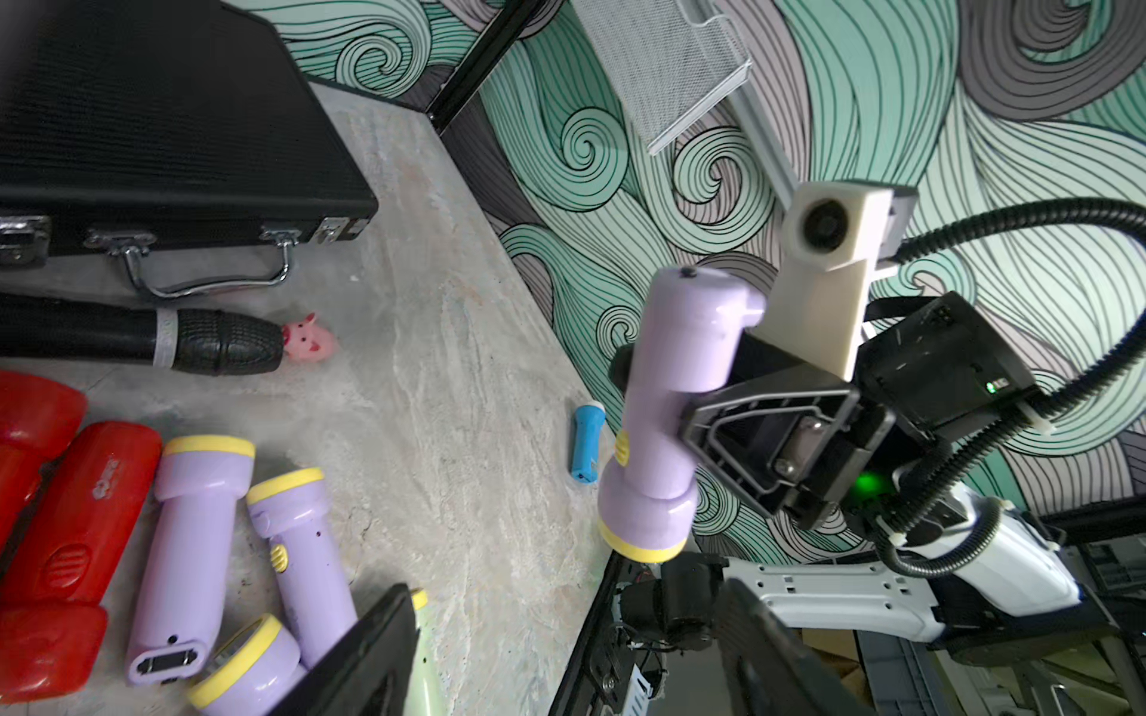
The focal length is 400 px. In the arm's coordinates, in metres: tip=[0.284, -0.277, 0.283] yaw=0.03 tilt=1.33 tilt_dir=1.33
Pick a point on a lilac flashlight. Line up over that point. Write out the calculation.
Lilac flashlight: at (205, 463)
Where the gripper would land: (237, 686)
Error right in the image ≈ -0.068 m
Error up in the image ≈ 0.096 m
Image right, in the arm's axes = (cos(yaw), sin(yaw)) = (cos(0.03), sin(0.03)) = (1.000, 0.030)
Image up, in the arm's axes = (-sin(yaw), cos(yaw)) = (-0.030, 1.000)
Move = error right × image right + error up × image up = -0.068 × (1.000, 0.030) + 0.096 × (-0.030, 1.000) = (-0.071, 0.094) m
New position = tip + move = (0.284, -0.277) + (-0.071, 0.094) = (0.213, -0.183) m
Distance to move = √((-0.071)² + 0.094²) = 0.118 m
Lined up before the move (within 0.02 m)? 0.118 ≥ 0.02, so no
